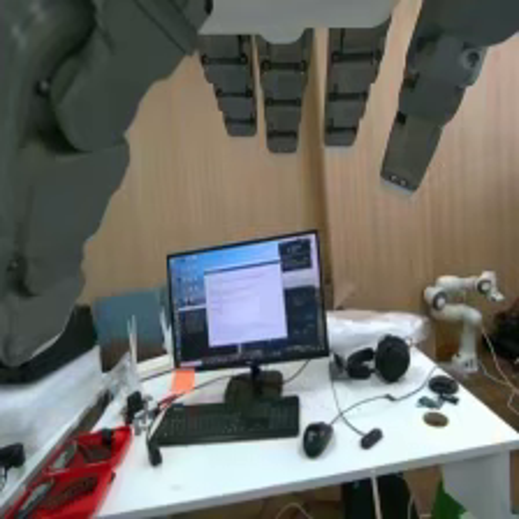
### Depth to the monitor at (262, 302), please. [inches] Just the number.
43.0

